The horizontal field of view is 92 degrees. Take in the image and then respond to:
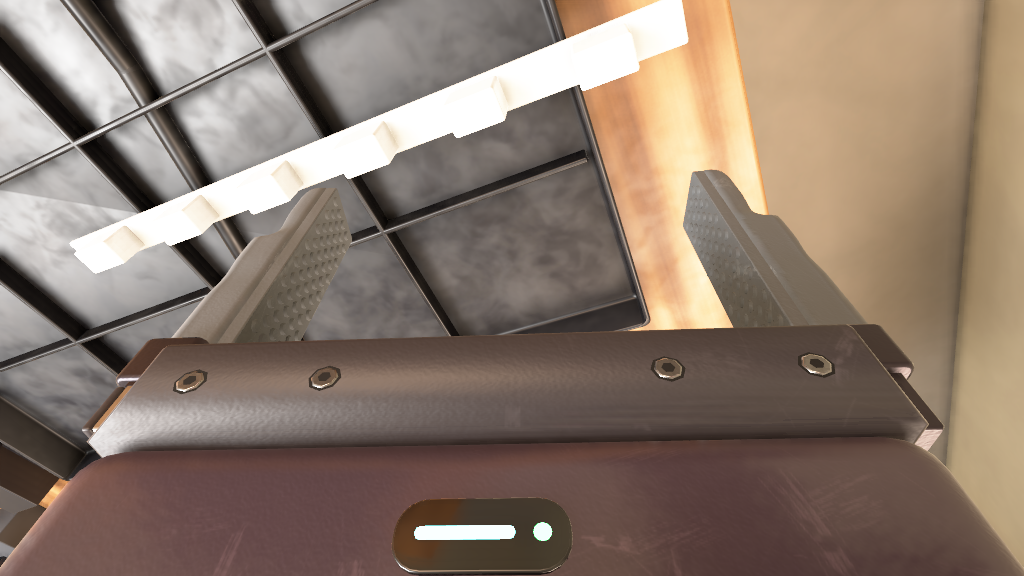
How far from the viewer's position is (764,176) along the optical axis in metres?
1.195

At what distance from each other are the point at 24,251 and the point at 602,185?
1.739 feet

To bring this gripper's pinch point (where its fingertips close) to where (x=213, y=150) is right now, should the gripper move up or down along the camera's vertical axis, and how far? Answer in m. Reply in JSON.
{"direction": "up", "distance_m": 0.084}

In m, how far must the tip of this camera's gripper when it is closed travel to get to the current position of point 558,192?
0.261

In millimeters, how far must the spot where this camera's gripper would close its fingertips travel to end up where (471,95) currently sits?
169

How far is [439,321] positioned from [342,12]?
10.48 inches

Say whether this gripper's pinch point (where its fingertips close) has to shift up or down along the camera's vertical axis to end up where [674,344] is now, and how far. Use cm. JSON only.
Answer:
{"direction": "down", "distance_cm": 3.5}

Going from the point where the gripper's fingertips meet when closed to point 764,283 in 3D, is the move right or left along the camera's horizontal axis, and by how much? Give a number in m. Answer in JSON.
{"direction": "right", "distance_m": 0.054}

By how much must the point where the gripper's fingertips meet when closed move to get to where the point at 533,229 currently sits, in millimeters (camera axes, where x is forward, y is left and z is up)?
(274, -19, 25)

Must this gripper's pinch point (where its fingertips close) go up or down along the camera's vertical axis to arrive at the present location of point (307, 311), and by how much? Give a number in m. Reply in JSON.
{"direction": "down", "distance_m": 0.033}

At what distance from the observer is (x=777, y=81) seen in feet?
3.491

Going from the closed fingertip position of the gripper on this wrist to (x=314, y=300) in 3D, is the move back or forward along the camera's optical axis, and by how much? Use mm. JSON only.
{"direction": "back", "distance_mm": 24}

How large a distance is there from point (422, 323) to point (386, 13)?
0.279 meters

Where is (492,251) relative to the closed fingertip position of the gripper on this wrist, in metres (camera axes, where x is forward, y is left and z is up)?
(0.289, 0.018, 0.007)

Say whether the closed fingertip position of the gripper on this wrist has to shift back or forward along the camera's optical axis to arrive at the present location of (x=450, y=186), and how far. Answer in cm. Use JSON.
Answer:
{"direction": "forward", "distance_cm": 25.1}

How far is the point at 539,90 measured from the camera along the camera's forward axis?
1.058 ft

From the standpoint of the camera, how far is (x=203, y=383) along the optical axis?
74 millimetres

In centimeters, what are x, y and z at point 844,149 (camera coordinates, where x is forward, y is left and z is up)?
(115.2, -77.2, 32.2)

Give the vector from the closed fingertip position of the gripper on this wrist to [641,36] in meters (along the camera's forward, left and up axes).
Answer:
(0.137, -0.078, 0.125)

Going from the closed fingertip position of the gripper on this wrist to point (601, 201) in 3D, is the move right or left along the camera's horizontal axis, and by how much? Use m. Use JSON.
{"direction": "right", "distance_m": 0.075}
